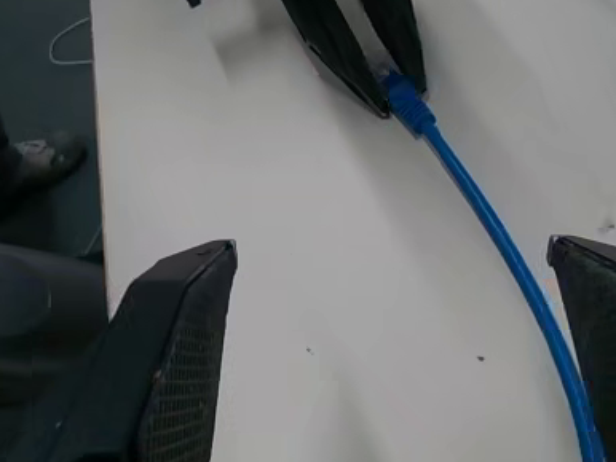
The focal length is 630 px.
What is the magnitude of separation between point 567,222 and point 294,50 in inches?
5.30

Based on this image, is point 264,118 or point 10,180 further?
point 10,180

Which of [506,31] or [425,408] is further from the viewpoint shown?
[506,31]

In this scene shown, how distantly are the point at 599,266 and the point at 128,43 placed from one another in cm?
25.5

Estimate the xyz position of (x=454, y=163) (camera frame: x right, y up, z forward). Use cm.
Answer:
(5.3, 2.5, 22.6)

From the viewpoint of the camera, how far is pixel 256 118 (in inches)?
9.96

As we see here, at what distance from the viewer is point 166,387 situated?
0.067m

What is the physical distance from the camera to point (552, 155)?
0.226 metres

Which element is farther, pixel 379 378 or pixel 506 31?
pixel 506 31

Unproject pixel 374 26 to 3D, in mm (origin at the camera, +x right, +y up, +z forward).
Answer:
(27, 84, 252)

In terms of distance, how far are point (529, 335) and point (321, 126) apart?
0.110 meters

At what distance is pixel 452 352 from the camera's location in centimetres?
19.3

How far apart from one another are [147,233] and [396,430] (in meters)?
0.112

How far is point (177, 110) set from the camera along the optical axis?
0.262 m

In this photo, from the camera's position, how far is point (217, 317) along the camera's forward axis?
0.305 feet

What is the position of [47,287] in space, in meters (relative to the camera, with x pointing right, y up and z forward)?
(-0.160, -0.035, 0.394)

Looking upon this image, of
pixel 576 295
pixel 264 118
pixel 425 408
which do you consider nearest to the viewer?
pixel 576 295

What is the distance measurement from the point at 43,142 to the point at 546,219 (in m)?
0.971

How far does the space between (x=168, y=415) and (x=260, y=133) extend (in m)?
0.190

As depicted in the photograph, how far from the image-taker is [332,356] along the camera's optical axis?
0.197 metres

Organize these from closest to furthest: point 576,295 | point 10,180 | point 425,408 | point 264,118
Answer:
point 576,295
point 425,408
point 264,118
point 10,180

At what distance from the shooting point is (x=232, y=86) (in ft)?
0.869

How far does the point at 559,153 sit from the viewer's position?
22.6 centimetres
